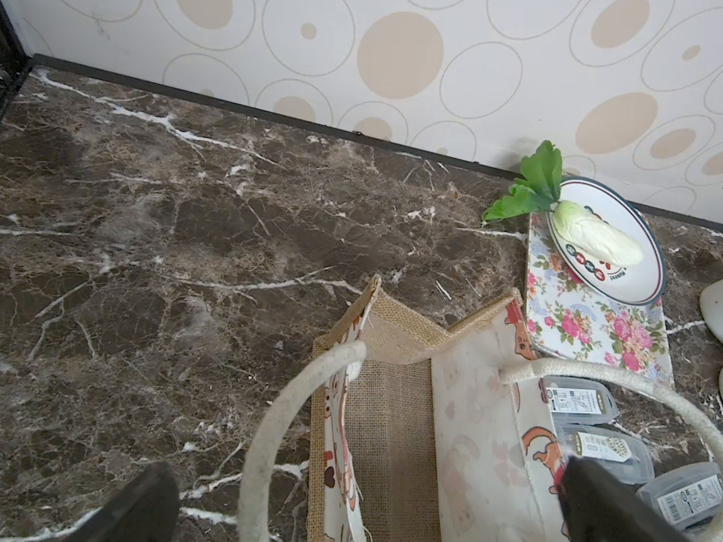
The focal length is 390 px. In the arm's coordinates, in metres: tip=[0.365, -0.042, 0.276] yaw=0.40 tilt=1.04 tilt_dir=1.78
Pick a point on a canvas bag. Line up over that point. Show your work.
Canvas bag: pixel (397, 445)
Going straight down, the gripper lands at: (266, 503)
Gap right in the image ≈ 0.110 m
Gap up in the image ≈ 0.044 m
Image right, in the arm's axes = (cos(yaw), sin(yaw)) = (cos(0.40), sin(0.40)) = (0.921, 0.389)
Image up, in the arm's axes = (-sin(yaw), cos(yaw)) = (-0.389, 0.921)
Move = gap right × image right + gap up × image up = 0.110 × (0.921, 0.389) + 0.044 × (-0.389, 0.921) = (0.084, 0.083) m
New position = tip + move = (0.365, -0.042) + (0.084, 0.083) = (0.449, 0.041) m
Length of the move = √(0.084² + 0.083²) = 0.118 m
Lined up before moving (within 0.02 m)? 0.118 ≥ 0.02, so no
